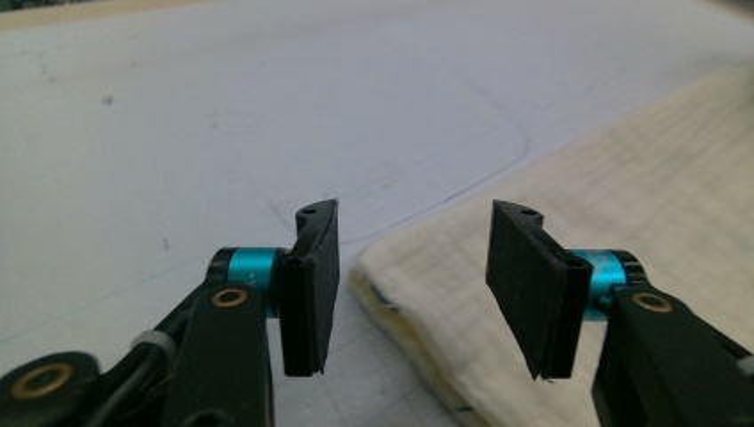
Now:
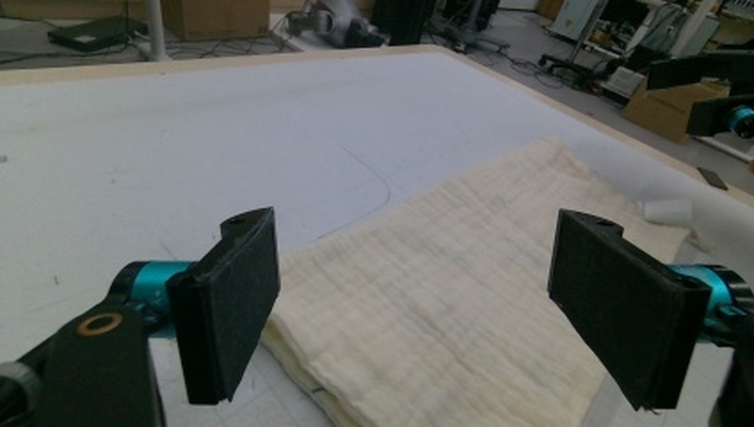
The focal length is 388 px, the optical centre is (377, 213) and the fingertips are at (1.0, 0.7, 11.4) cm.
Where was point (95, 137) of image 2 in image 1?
[192, 74]
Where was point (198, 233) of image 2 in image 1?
[306, 191]
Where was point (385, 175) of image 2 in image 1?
[524, 118]
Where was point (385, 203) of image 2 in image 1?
[524, 155]
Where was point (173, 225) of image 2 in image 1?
[279, 179]
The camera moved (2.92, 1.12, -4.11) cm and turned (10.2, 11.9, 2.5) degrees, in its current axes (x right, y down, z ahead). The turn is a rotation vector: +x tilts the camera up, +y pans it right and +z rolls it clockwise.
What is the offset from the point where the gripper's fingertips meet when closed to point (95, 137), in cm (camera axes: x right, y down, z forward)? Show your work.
In image 1: (192, 74)
Lens distortion: small
Corrected for the turn = (192, 74) rotated by (-10.2, -11.9, -2.5) degrees = (88, 146)
Parallax in y = 146 - 137 = 9 px, too small to triangulate
Depth by eye: about 24.2 cm
Right of the camera: about -17.8 cm
Down from the camera: about -4.8 cm
From the fingertips = (right, down, depth) - fingertips = (-17.8, -4.8, 24.2) - (1.0, 0.7, 11.4) = (-18.8, -5.5, 12.8) cm
Between the fingers? no
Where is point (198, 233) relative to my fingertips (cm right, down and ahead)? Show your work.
In image 1: (306, 191)
Lens distortion: small
Corrected for the turn = (306, 191) rotated by (-10.2, -11.9, -2.5) degrees = (218, 267)
Parallax in y = 267 - 233 = 34 px
Pixels from centre = 267 - 213 = 54 px
Depth = (focal length * move down - pixels from centre * move ahead) / parallax = (388 * 1.12 - 54 * (-4.11)) / 34 = (434.56 - (-221.94)) / 34 = 656.5 / 34 = 19.3 cm
Right of the camera = (x - centre x) * depth / focal length = (198 - 377) * 19.3 / 388 = -8.9 cm
Down from the camera = (y - centre y) * depth / focal length = (233 - 213) * 19.3 / 388 = 1.0 cm
From the fingertips = (right, down, depth) - fingertips = (-8.9, 1.0, 19.3) - (1.0, 0.7, 11.4) = (-9.9, 0.3, 7.9) cm
Between the fingers? no
